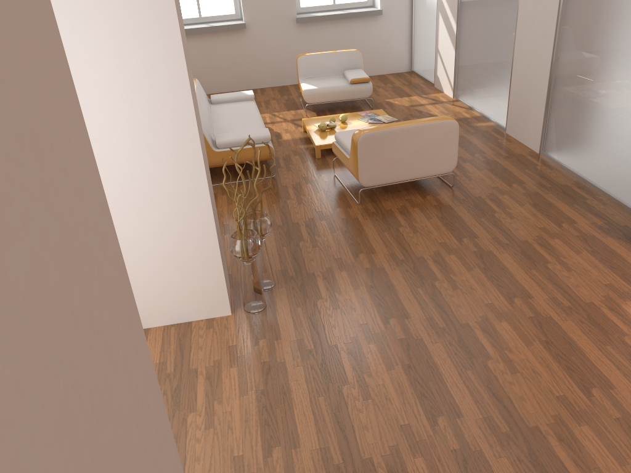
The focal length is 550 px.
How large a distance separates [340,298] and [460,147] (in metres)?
2.95

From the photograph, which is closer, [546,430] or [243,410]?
[546,430]

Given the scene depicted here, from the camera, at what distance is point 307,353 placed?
3118mm

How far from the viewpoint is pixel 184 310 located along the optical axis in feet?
11.2

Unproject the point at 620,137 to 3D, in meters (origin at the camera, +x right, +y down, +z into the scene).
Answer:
(2.41, -0.78, 4.31)

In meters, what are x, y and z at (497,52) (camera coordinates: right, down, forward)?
(2.02, -2.05, 6.07)

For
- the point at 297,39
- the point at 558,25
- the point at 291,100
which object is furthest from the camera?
the point at 297,39

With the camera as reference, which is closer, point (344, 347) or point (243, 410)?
point (243, 410)

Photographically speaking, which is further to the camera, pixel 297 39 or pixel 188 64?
pixel 297 39

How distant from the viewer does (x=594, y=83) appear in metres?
4.52

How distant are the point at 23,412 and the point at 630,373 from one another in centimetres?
306

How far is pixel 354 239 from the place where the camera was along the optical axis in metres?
4.24

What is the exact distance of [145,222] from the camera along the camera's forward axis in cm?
310

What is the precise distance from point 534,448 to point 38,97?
99.1 inches

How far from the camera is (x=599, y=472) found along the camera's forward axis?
233 cm

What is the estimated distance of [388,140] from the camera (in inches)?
177

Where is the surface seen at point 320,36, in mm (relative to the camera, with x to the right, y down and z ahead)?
(82, -3125, 8514)

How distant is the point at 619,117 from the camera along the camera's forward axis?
14.1ft

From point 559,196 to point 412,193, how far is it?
123 cm

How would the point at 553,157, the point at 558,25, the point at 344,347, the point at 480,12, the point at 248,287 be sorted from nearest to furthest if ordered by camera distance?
the point at 344,347 → the point at 248,287 → the point at 558,25 → the point at 553,157 → the point at 480,12

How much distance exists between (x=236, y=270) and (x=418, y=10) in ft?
20.0

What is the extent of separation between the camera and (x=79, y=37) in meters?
2.60

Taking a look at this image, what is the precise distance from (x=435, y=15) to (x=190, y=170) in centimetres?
591
